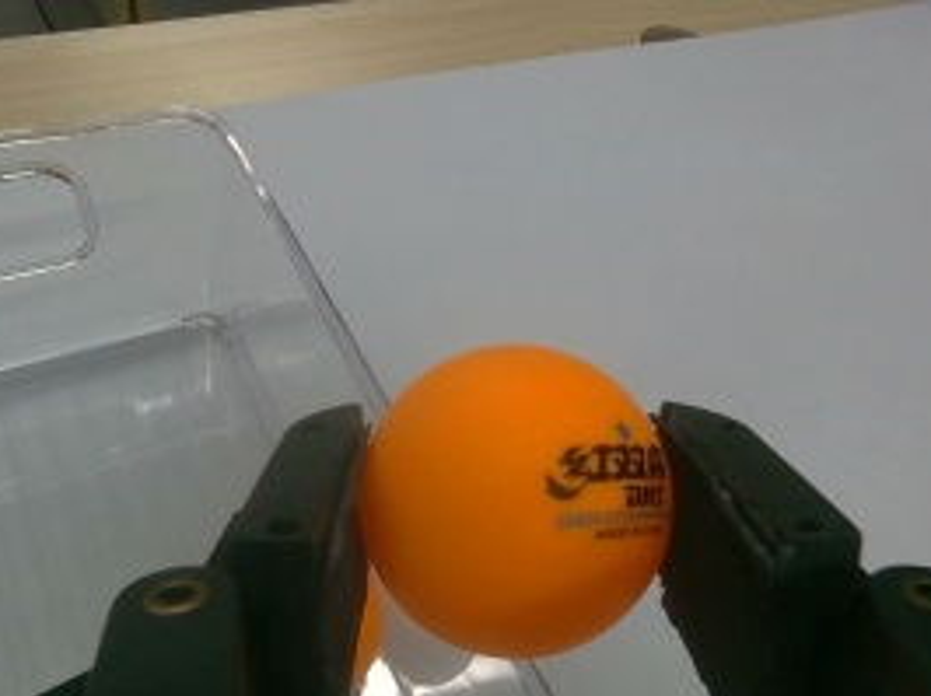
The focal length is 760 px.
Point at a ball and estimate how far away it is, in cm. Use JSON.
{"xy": [512, 501], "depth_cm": 7.1}
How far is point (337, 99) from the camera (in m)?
0.326
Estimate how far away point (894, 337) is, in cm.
30.4
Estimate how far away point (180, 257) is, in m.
0.231
